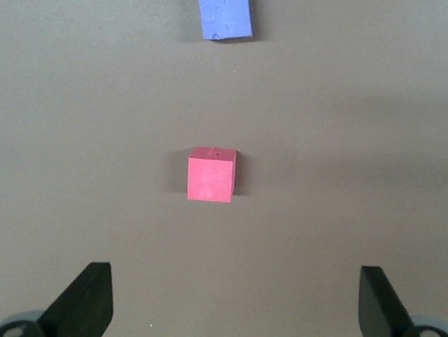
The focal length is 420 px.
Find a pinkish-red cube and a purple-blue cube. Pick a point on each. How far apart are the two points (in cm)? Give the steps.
Pinkish-red cube: at (210, 175), depth ≈ 56.7 cm
Purple-blue cube: at (225, 14), depth ≈ 52.6 cm
Gap in the image plane ≈ 20.6 cm
Depth gap = 56.7 - 52.6 = 4.1 cm
Straight-line distance = sqrt(gap in the image plane^2 + depth gap^2) = sqrt(20.6^2 + 4.1^2) = 21.0 cm
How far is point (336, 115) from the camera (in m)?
0.609
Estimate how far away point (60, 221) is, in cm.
64.3
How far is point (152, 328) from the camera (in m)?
0.678
